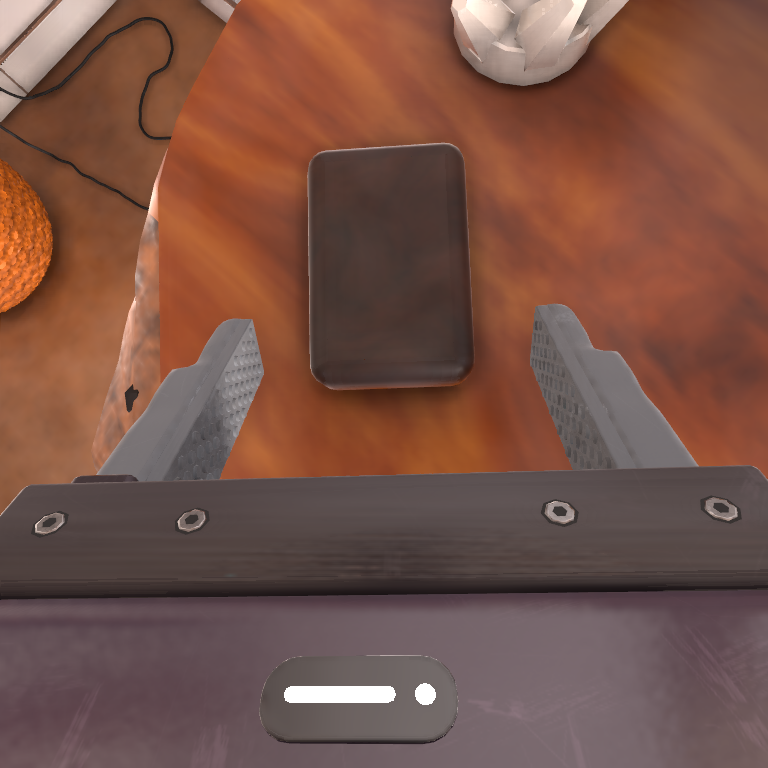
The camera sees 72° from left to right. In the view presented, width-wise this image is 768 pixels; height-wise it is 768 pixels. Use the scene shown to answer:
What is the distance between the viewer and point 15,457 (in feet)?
3.45

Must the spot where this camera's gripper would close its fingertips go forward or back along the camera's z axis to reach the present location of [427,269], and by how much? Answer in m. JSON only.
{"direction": "forward", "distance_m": 0.021}

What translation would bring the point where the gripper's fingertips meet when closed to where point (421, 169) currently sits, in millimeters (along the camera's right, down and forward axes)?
(11, -64, 26)

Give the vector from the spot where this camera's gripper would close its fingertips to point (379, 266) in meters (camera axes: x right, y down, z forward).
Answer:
(-0.005, -0.028, 0.023)

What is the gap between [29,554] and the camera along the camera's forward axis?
7.0cm

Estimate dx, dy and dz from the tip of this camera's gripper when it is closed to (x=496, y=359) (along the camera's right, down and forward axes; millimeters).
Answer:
(42, 4, 46)

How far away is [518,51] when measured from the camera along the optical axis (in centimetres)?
20.4

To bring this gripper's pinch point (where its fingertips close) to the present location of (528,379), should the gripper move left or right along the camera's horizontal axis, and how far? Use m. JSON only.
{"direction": "right", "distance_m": 0.054}

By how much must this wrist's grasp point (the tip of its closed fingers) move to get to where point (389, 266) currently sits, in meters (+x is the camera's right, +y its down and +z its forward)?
(-0.001, -0.028, 0.022)

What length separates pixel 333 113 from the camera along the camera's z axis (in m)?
0.23

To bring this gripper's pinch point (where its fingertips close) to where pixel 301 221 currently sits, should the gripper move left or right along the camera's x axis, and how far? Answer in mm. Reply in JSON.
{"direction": "left", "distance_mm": 38}

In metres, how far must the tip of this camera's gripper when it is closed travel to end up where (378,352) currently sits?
0.02

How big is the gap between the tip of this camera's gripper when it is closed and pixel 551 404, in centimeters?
5.2

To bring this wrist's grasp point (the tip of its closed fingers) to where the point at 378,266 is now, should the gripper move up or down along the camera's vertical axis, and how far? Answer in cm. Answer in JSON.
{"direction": "up", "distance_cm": 2.8}

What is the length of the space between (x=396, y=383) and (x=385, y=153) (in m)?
0.08

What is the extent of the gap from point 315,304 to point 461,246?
5.6 cm

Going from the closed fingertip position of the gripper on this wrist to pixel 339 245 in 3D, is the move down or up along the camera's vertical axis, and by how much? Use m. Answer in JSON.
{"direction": "up", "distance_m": 0.036}

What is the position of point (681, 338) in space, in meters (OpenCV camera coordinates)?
(0.117, -0.018, 0.205)

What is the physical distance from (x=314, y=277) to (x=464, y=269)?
0.05 m

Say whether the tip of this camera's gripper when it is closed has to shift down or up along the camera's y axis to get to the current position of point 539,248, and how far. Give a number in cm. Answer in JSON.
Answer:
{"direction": "up", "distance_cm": 4.2}
